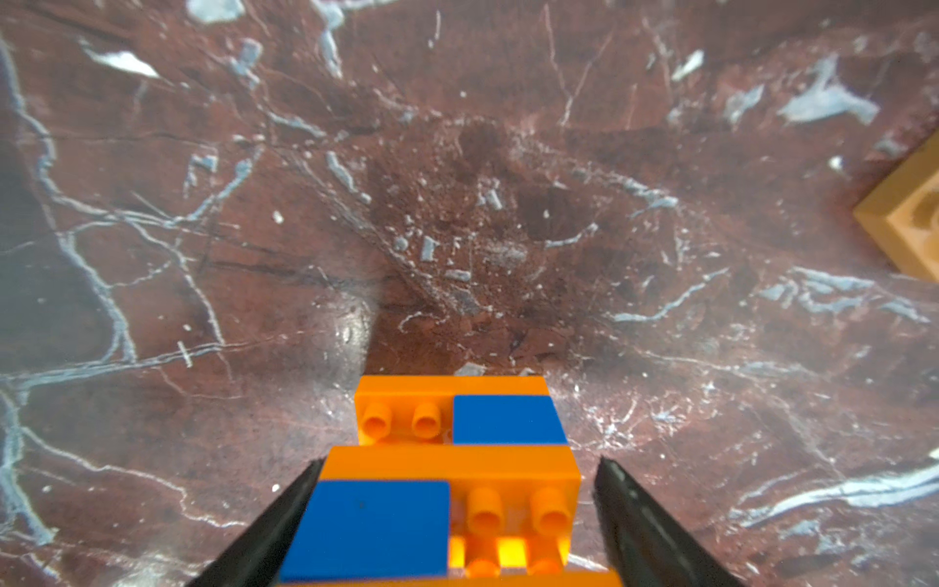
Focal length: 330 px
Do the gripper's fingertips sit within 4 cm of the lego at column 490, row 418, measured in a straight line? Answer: yes
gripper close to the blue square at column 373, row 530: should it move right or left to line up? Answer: left
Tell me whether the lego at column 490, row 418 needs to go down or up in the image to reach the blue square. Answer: down
